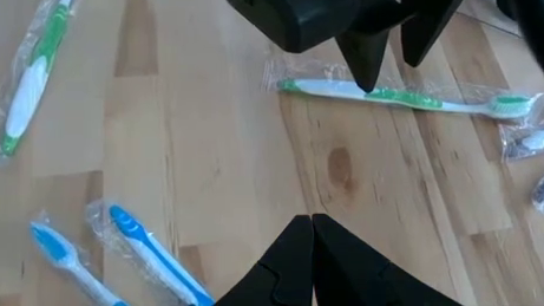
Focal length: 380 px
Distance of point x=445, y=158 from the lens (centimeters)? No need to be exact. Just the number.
27
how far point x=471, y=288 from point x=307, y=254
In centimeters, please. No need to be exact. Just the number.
20
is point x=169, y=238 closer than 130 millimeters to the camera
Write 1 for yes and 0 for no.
0
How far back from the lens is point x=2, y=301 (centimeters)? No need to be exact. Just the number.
21
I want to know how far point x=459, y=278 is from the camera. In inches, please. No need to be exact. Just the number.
9
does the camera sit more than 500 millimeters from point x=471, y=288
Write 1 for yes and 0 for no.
0
